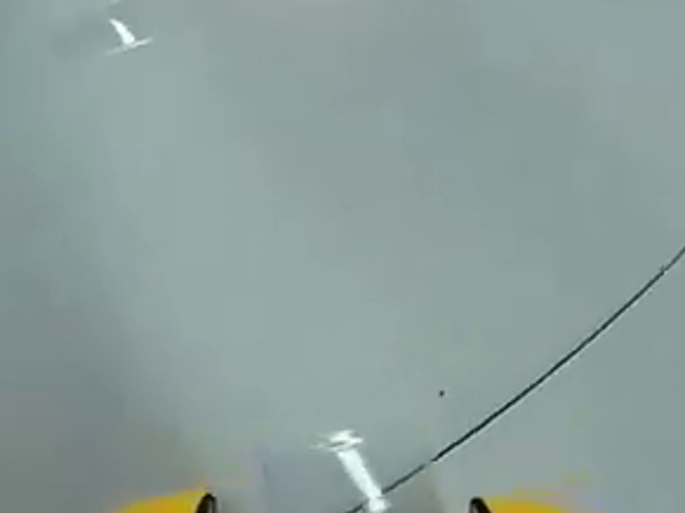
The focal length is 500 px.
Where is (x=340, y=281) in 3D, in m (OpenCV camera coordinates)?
(-0.001, 0.008, 0.168)

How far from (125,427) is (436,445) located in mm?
96

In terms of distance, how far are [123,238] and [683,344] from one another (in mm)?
233

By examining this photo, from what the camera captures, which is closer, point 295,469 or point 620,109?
point 295,469

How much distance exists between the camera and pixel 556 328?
0.567 feet

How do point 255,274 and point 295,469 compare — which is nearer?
point 295,469

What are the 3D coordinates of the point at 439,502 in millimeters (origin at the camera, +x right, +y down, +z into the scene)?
(30, 75, 137)

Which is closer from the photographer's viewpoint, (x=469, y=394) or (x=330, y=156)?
(x=469, y=394)

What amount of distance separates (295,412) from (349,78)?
14.9cm

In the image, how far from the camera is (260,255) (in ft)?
0.551

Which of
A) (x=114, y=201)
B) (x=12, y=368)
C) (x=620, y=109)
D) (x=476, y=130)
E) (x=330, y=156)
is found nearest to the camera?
(x=12, y=368)

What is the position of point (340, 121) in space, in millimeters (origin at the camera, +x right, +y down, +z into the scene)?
(-1, -57, 204)

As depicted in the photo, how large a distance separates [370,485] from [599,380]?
9.5 centimetres

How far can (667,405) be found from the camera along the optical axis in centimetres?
16.5

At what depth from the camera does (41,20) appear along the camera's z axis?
217 millimetres

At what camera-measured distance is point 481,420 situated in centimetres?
15.2

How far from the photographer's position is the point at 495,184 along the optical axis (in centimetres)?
20.1

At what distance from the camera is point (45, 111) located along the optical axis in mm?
186

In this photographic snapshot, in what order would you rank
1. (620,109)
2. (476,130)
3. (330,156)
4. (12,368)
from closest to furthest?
1. (12,368)
2. (330,156)
3. (476,130)
4. (620,109)

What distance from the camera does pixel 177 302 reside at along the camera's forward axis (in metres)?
0.155

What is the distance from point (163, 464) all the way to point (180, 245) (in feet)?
0.242

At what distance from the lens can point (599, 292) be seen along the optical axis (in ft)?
0.604

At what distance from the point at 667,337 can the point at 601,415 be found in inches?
2.17
